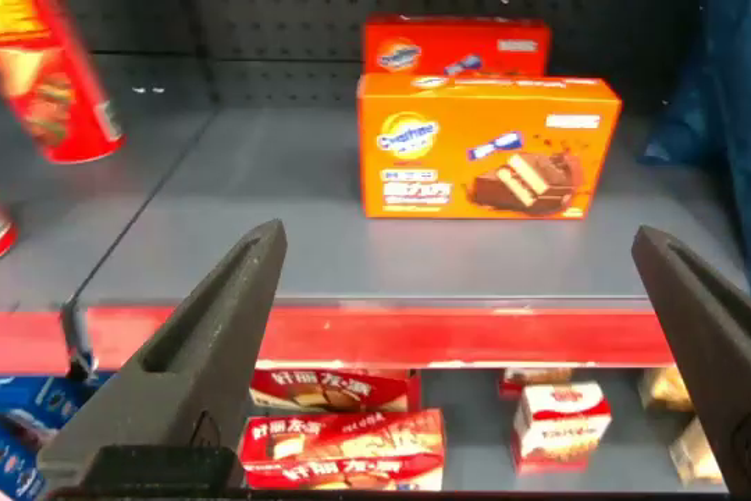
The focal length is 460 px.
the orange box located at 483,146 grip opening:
10 cm
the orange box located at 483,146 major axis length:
18 cm
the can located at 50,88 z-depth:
39 cm
